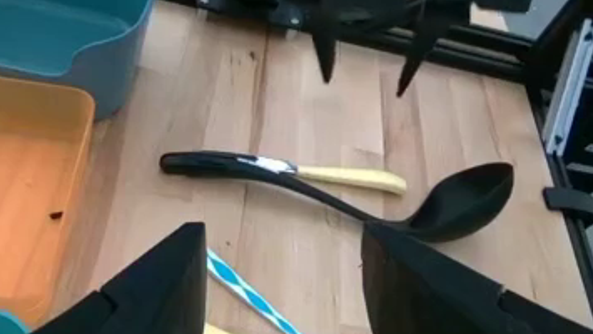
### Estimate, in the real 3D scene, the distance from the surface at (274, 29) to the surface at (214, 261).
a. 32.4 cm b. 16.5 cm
a

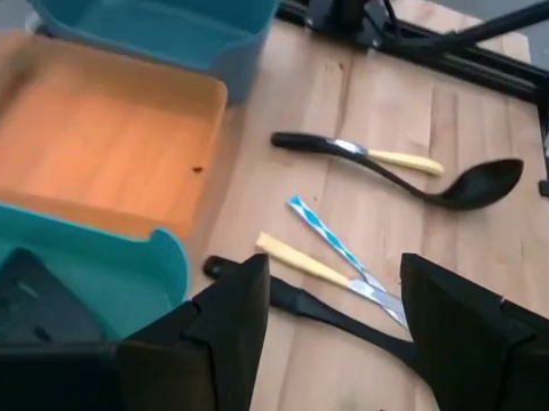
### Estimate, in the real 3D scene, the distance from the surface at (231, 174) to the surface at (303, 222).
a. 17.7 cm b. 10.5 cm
b

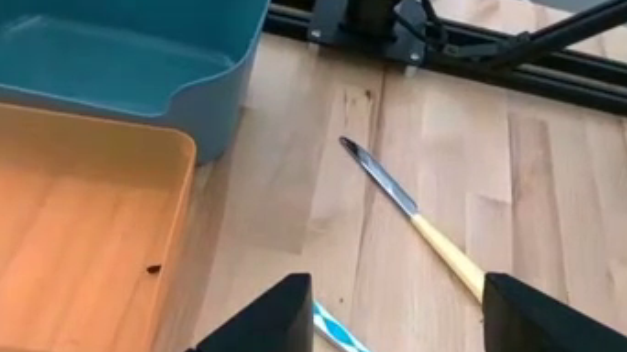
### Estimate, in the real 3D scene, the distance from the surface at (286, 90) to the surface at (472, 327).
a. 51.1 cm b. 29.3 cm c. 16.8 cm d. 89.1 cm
b

